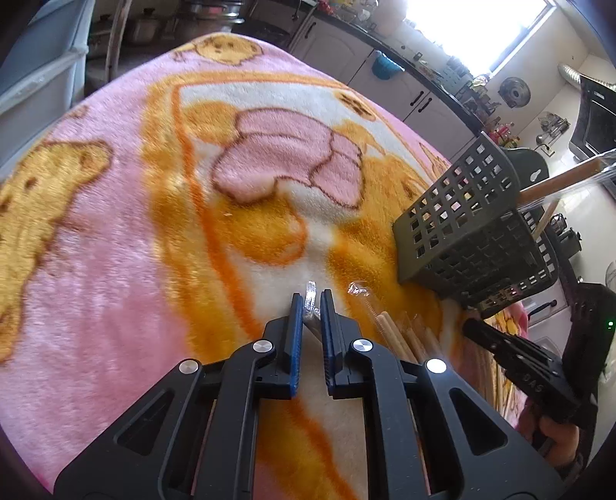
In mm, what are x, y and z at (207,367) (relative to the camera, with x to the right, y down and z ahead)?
(-35, 43, 70)

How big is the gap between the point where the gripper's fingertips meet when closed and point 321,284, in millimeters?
17

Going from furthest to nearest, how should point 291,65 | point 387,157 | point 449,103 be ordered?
point 449,103 > point 291,65 > point 387,157

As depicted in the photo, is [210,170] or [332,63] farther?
[332,63]

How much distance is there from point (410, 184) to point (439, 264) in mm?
163

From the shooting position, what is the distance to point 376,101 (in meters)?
1.202

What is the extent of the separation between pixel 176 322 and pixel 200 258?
0.117ft

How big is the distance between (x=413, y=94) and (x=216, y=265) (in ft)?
4.859

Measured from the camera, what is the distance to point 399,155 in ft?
1.078

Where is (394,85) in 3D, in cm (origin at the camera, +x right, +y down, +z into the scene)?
(51.0, -93.3, 108.6)

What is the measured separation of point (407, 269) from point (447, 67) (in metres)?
2.004

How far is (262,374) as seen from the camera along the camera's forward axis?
6.8cm

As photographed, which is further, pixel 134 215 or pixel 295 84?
pixel 295 84

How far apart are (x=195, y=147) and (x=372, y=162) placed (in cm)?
19.5

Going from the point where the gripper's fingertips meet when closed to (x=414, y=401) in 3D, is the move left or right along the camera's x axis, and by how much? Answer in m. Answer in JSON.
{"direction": "right", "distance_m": 0.036}

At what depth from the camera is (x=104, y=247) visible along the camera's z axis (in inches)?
3.41

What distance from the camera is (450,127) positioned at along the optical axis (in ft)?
3.740

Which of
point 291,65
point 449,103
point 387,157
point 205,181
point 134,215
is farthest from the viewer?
point 449,103

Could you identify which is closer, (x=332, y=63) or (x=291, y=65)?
(x=291, y=65)

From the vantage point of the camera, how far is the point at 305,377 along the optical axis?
0.106 meters

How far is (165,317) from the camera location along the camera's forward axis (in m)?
0.090

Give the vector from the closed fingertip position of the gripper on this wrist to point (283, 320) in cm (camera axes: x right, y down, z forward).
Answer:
(-1.0, -0.3, -3.3)

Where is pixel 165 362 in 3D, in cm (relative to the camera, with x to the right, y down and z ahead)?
(-6.1, 5.0, 8.0)

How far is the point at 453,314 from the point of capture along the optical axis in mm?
194

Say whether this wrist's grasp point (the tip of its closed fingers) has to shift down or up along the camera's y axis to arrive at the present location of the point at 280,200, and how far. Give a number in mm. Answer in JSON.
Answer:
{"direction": "up", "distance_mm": 64}

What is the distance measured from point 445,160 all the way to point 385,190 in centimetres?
45.5

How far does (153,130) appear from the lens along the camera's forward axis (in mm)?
135
